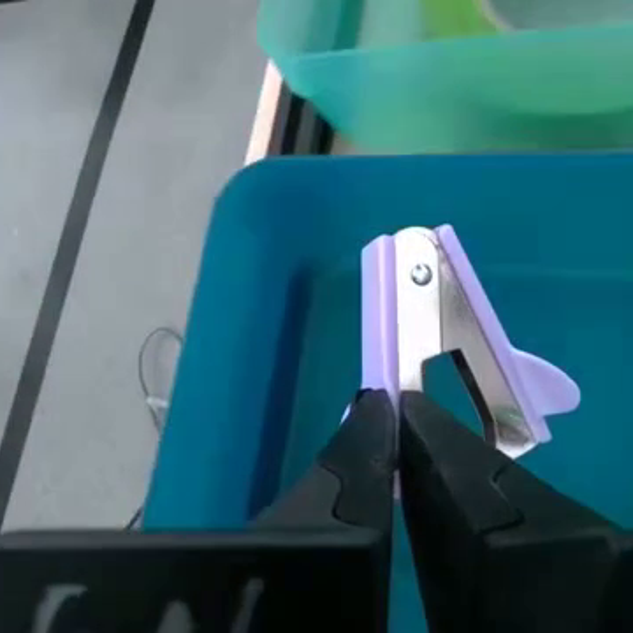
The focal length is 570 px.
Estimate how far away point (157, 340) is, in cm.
124.4
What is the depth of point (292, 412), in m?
0.20
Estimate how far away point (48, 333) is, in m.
1.34
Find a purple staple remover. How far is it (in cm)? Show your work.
Position in the image: (429, 317)
Edge pixels: (362, 251), (524, 453)
Size in the image = sqrt((524 - 362)**2 + (453 - 251)**2) = 259 px
Actual size ~ 5.6 cm
Distance from the camera = focal length * actual size / size in the image = 570 * 5.6 / 259 = 12.3 cm
